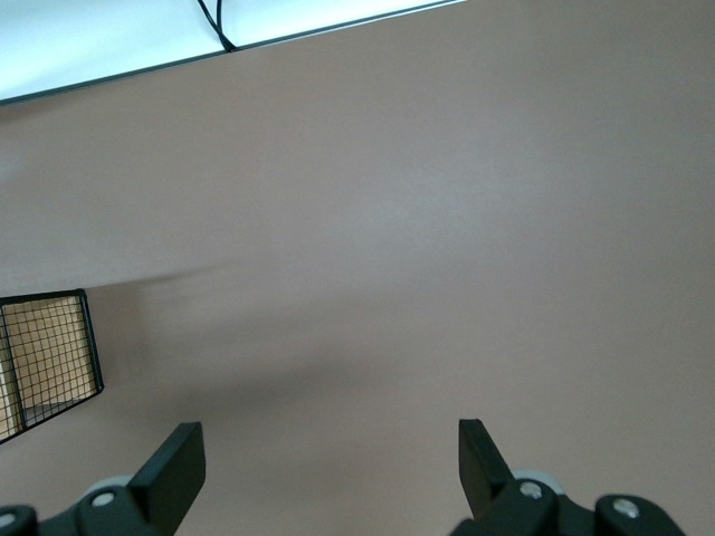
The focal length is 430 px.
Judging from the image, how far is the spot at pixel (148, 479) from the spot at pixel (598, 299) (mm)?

I'd say 640mm.

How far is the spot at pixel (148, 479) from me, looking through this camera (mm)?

About 114mm from the camera.

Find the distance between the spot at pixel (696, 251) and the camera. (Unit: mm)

That's 607mm.

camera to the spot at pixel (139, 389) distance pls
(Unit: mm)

647mm.

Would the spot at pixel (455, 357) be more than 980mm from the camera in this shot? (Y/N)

N.

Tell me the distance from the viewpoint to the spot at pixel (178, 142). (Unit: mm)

Estimated at 630mm.

